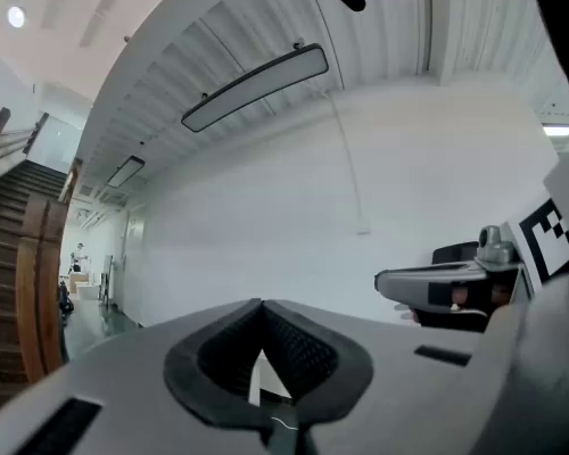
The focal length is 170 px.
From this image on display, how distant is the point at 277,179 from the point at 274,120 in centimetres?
74.2

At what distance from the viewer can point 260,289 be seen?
4.399 ft

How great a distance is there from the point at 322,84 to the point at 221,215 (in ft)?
5.373

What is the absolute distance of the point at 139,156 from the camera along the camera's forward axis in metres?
1.938

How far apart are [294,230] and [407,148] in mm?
1063

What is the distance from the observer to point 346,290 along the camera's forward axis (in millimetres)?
1091

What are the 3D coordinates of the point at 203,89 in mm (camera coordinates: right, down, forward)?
(-728, -1308, 1205)

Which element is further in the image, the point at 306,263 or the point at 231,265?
the point at 231,265

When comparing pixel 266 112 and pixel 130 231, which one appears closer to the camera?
pixel 266 112

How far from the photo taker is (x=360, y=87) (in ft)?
4.257

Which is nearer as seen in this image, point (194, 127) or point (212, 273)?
point (194, 127)

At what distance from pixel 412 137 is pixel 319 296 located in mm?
1362

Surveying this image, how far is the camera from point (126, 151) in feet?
5.784

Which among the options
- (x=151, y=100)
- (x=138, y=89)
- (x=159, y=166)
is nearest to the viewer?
(x=138, y=89)

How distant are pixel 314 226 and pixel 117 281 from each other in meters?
4.161

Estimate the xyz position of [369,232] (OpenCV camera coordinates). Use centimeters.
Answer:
(56.7, 3.7, 110.5)

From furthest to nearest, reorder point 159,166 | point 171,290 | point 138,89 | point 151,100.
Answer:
point 159,166 > point 171,290 > point 151,100 > point 138,89

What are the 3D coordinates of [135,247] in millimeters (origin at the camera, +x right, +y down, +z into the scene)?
(-2662, 397, 2405)

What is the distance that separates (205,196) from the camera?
6.008 feet

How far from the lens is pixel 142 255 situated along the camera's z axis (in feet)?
7.354

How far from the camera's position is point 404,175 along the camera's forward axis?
106.2 cm

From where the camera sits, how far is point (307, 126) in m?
1.456

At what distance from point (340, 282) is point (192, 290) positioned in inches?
58.89
